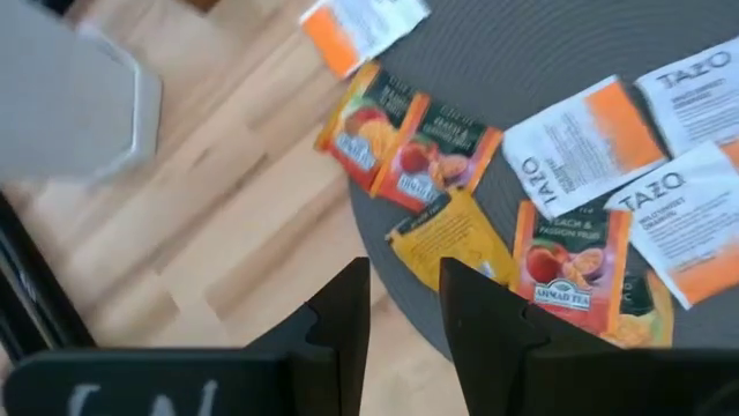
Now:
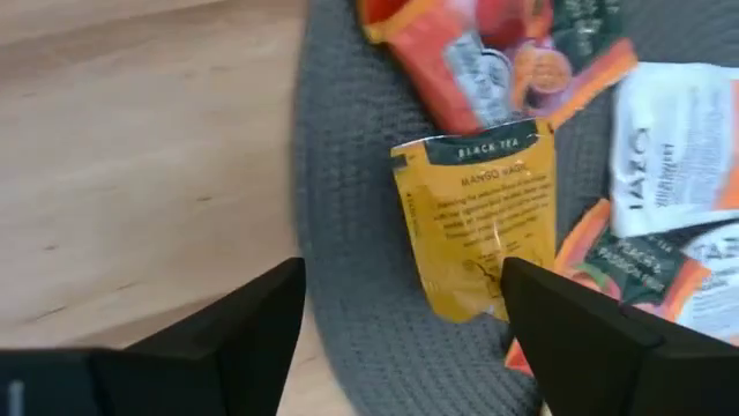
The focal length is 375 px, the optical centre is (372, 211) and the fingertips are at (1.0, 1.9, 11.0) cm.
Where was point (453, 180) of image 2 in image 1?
[413, 237]
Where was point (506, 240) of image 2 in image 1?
[449, 251]
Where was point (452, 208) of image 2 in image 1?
[416, 249]
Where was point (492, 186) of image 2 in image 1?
[432, 232]
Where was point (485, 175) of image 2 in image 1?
[427, 228]
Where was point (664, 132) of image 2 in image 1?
[542, 154]
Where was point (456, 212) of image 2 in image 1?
[419, 250]
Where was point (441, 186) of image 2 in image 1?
[409, 242]
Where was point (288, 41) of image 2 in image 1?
[349, 209]
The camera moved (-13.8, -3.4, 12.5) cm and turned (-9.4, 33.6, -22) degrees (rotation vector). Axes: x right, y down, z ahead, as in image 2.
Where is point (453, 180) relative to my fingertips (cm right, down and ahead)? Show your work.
In image 1: (413, 237)
Lens distortion: small
With the camera's turn undone = (413, 237) rotated by (9.4, -33.6, 22) degrees = (181, 143)
Disparity in x = 181 - 453 = -272 px
Pixels from centre = 181 - 372 = -191 px
Depth = (focal length * move right - pixels from centre * move ahead) / disparity = (375 * (-13.8) - (-191) * 12.5) / (-272) = (-5175 - (-2387.5)) / (-272) = -2787.5 / (-272) = 10.2 cm
Right of the camera = (x - centre x) * depth / focal length = (453 - 372) * 10.2 / 375 = 2.2 cm
Down from the camera = (y - centre y) * depth / focal length = (180 - 211) * 10.2 / 375 = -0.8 cm
Offset = (right, down, depth) - fingertips = (2.2, -0.8, 10.2) - (1.0, 1.9, 11.0) = (1.2, -2.7, -0.8) cm
Between the fingers? no
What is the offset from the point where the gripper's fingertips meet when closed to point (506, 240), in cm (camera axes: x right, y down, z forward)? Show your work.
In image 1: (449, 251)
Lens distortion: small
With the camera's turn undone = (449, 251) rotated by (9.4, -33.6, 22) degrees = (216, 172)
Disparity in x = 216 - 506 = -290 px
Pixels from centre = 216 - 372 = -156 px
Depth = (focal length * move right - pixels from centre * move ahead) / disparity = (375 * (-13.8) - (-156) * 12.5) / (-290) = (-5175 - (-1950)) / (-290) = -3225 / (-290) = 11.1 cm
Right of the camera = (x - centre x) * depth / focal length = (506 - 372) * 11.1 / 375 = 4.0 cm
Down from the camera = (y - centre y) * depth / focal length = (240 - 211) * 11.1 / 375 = 0.9 cm
Offset = (right, down, depth) - fingertips = (4.0, 0.9, 11.1) - (1.0, 1.9, 11.0) = (3.0, -1.0, 0.1) cm
Between the fingers? maybe
